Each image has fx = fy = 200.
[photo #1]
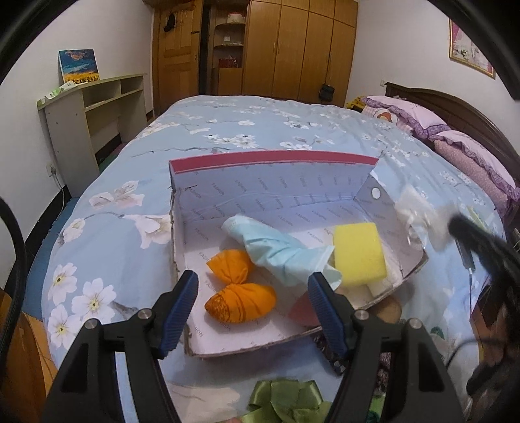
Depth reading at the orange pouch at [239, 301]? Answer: ~15.7cm.
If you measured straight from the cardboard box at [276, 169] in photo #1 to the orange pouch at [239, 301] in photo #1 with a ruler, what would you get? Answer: ~14.6cm.
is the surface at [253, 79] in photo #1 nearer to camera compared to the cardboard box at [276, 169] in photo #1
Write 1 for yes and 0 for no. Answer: 0
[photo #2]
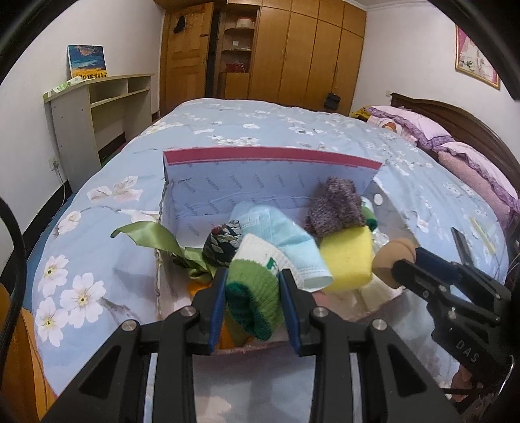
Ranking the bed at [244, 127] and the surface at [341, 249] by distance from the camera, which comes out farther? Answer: The bed at [244, 127].
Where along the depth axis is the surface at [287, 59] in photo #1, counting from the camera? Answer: ~203.7cm.
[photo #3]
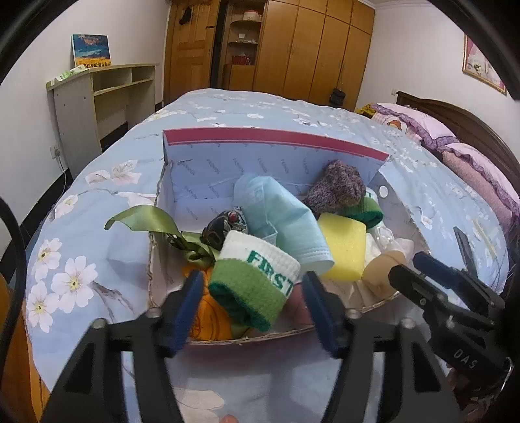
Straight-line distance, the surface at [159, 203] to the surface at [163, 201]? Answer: ~1.2cm.
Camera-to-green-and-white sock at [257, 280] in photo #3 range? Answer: ~11.4cm.
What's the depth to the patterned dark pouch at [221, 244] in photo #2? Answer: ~16.3cm.
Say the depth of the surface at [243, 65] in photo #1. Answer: ~207.7cm.
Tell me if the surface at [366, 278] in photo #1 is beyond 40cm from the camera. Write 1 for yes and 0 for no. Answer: 0
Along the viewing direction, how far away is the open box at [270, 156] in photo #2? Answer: ~19.6cm.
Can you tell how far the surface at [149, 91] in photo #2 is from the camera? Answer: ~149.0cm.
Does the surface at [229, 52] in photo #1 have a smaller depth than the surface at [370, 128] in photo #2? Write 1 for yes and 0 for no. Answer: 0
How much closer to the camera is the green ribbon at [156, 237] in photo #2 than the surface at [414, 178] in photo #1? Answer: 29.7cm.
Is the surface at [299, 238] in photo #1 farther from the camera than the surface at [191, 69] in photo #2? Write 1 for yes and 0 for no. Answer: 0
